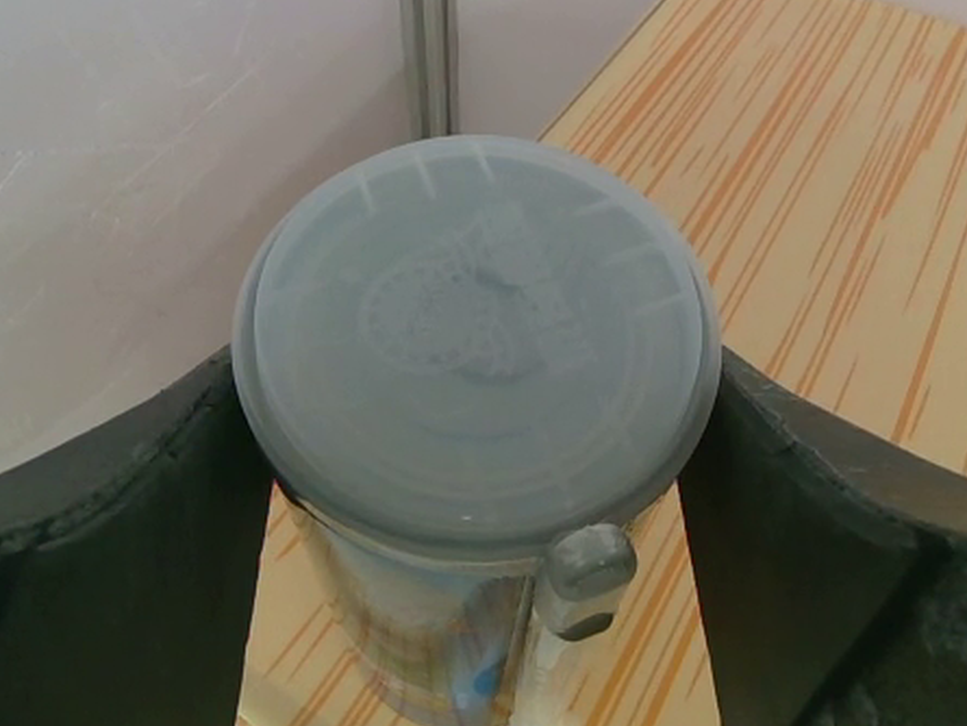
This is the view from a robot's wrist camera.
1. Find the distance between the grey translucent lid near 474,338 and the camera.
11 centimeters
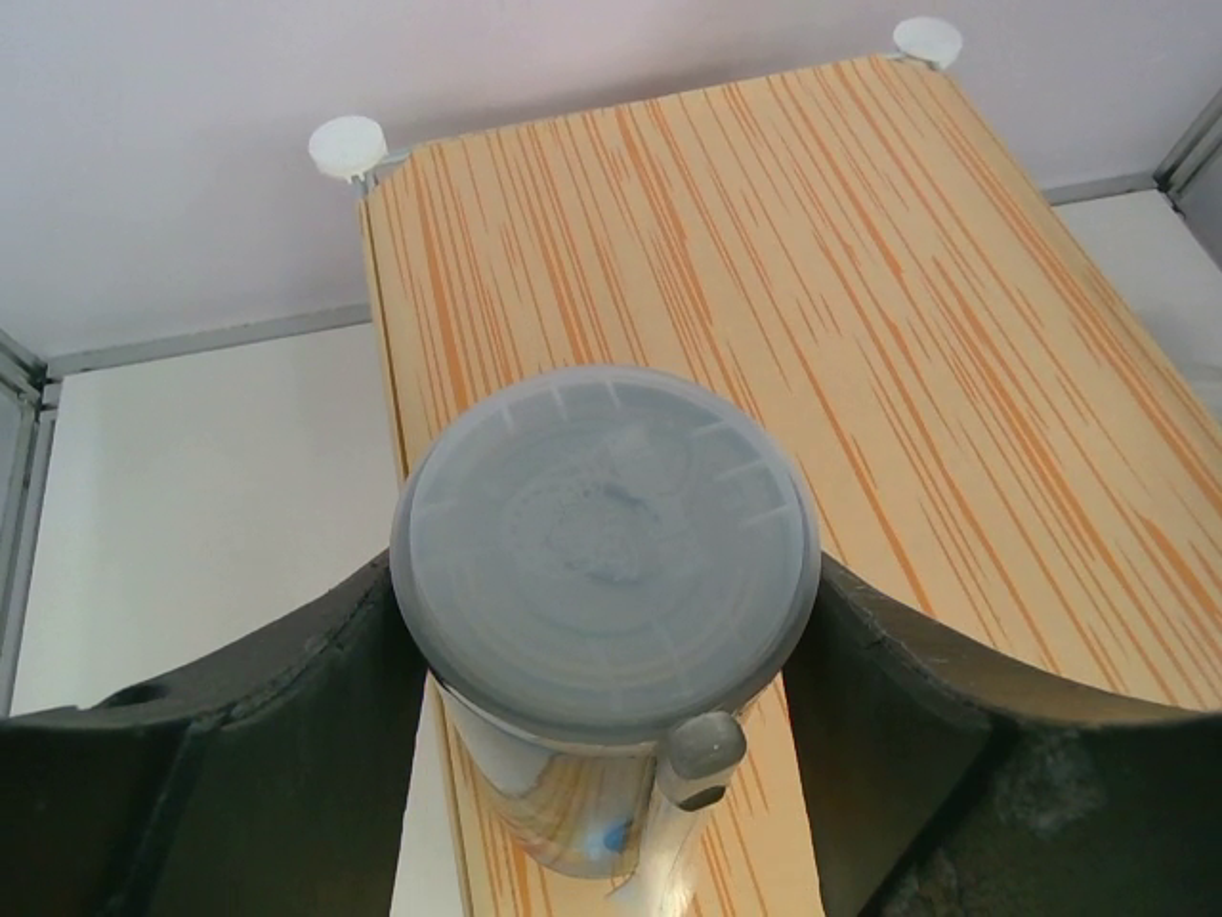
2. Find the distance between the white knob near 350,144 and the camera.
35 centimeters
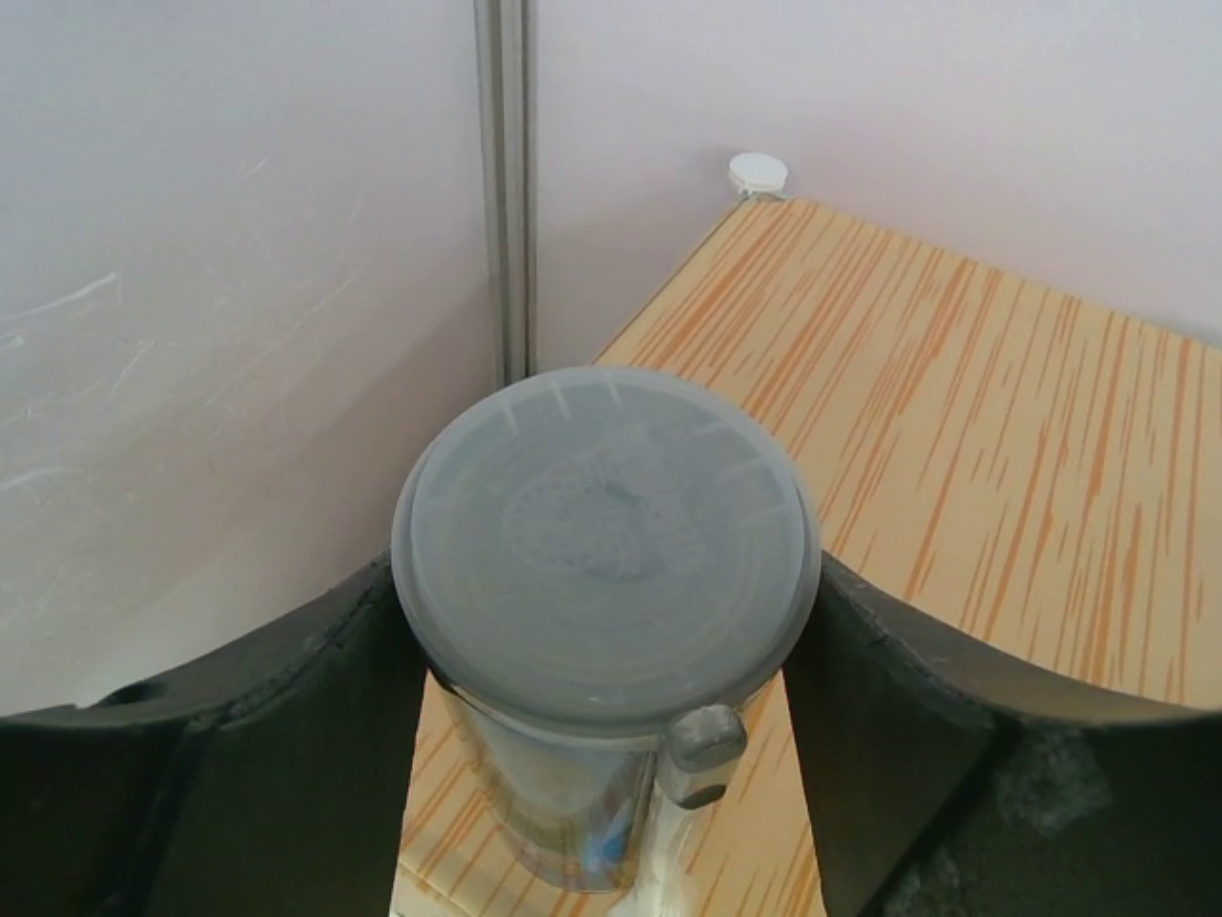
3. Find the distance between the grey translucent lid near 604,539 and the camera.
11 centimeters
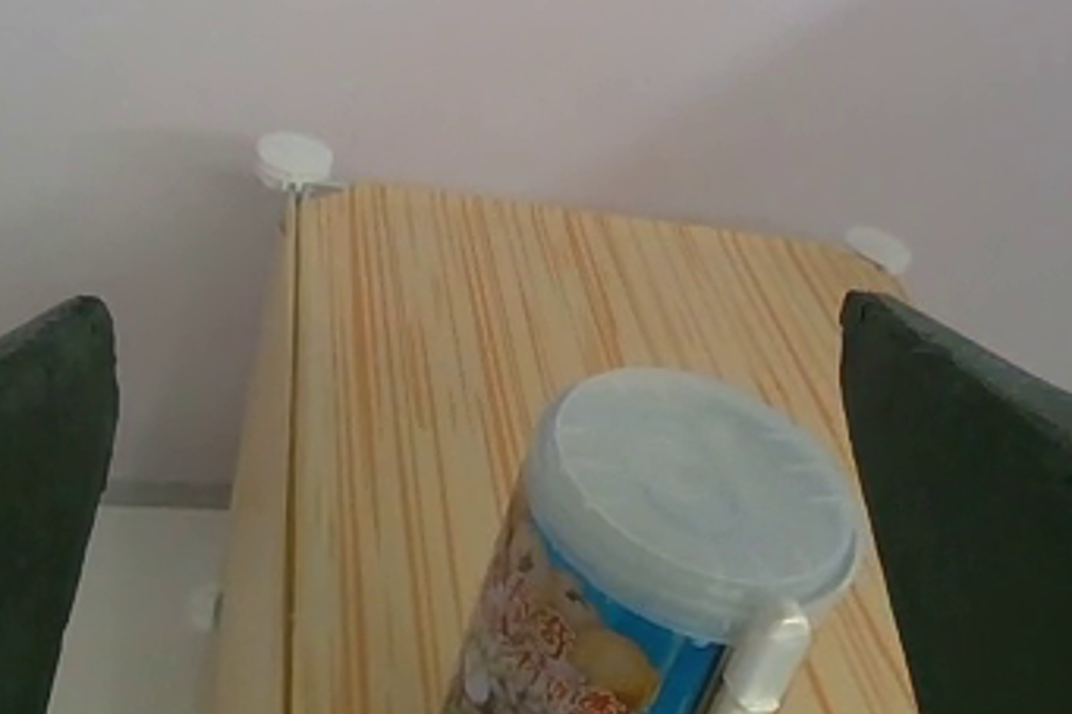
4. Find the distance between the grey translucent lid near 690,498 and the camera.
22 centimeters
